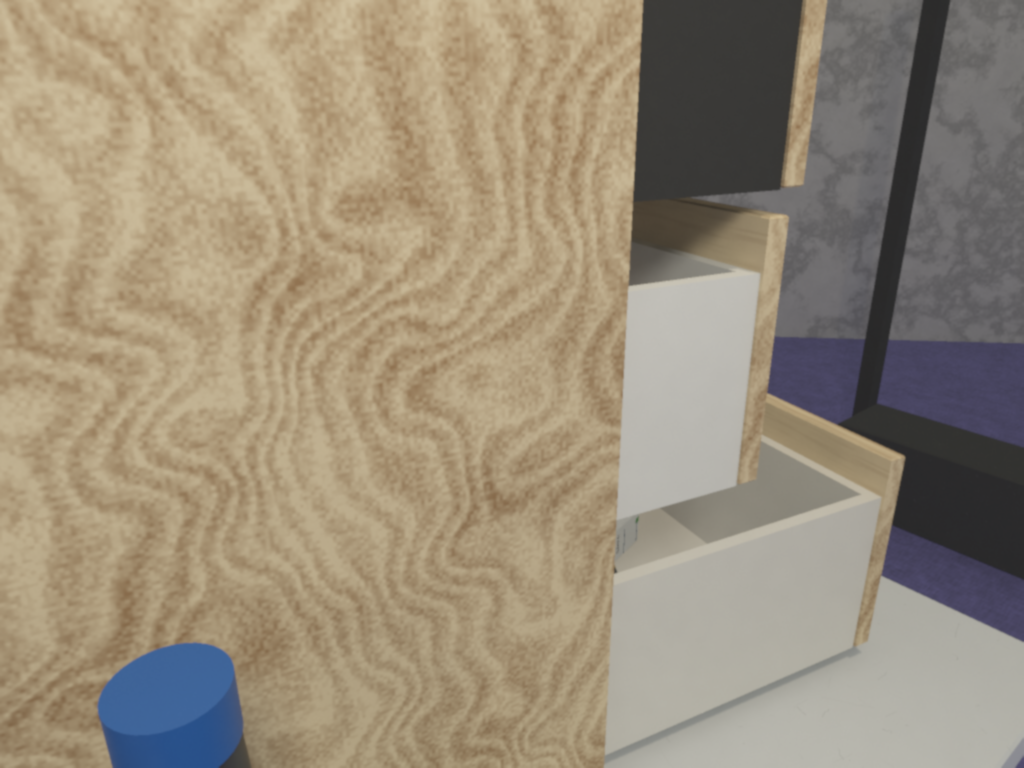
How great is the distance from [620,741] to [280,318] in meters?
0.32

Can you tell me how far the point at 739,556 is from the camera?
427 millimetres

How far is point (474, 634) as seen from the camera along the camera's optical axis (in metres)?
0.34

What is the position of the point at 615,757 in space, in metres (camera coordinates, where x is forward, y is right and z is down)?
(0.441, 0.060, 0.217)

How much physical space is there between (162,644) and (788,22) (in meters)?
0.35

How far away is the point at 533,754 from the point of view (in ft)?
1.24

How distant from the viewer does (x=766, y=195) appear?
3016mm

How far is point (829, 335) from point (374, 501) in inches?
126.96

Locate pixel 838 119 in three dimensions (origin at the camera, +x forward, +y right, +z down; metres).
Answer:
(2.888, 1.244, -1.008)

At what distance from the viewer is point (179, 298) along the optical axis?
0.24 m

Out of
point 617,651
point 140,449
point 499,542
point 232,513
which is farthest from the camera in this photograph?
point 617,651

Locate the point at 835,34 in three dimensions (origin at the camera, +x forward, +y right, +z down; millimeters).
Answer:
(2787, 1189, -1285)

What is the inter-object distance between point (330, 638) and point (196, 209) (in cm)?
17.2

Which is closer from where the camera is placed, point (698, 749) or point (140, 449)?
point (140, 449)

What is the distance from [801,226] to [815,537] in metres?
2.86

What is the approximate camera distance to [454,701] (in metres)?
0.34

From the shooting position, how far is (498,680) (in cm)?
35.1

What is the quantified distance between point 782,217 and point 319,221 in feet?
0.72

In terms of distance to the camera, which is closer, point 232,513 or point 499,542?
point 232,513

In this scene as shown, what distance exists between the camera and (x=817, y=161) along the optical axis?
2950mm

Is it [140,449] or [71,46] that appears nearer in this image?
[71,46]

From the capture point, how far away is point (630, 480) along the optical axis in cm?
37.0

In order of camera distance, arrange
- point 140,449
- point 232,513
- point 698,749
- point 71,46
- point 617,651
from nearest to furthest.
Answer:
1. point 71,46
2. point 140,449
3. point 232,513
4. point 617,651
5. point 698,749
